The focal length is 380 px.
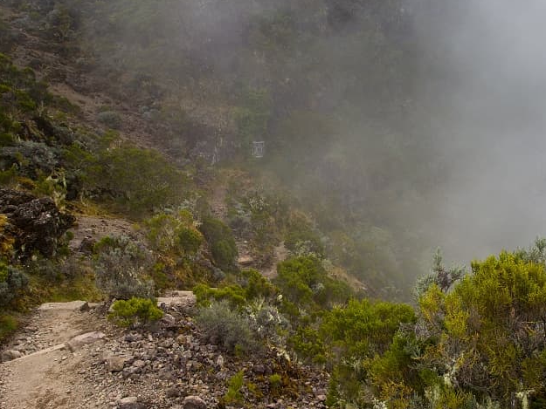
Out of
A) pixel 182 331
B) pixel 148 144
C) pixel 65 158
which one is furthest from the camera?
pixel 148 144

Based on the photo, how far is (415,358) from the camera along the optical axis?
4.04m

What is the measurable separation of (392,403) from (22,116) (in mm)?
25602

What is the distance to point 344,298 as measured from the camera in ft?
50.5

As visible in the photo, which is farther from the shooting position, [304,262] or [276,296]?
[304,262]

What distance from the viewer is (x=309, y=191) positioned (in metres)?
44.5

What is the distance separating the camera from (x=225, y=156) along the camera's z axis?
4472 centimetres

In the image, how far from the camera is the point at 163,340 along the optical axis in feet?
21.5

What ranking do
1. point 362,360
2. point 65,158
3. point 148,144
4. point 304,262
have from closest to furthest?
point 362,360 → point 304,262 → point 65,158 → point 148,144

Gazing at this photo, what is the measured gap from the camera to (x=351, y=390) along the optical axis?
450 cm

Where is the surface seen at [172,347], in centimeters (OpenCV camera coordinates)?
(-152, 227, 637)

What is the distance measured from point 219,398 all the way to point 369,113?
201 ft

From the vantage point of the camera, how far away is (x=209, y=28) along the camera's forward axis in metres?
56.6

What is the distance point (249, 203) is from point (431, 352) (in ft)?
103

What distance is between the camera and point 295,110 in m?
56.5

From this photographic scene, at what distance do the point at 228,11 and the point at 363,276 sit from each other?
4698 centimetres

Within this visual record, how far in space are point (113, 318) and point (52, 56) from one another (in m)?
47.3

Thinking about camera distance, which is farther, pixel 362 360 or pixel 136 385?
pixel 136 385

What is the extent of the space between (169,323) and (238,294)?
139 centimetres

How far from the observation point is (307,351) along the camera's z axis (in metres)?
6.63

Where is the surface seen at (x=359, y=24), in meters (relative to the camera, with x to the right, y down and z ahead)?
(16.09, -32.78, 68.76)

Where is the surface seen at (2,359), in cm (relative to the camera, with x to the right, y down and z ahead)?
(-419, 247, 682)

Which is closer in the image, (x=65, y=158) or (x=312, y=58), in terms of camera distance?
(x=65, y=158)
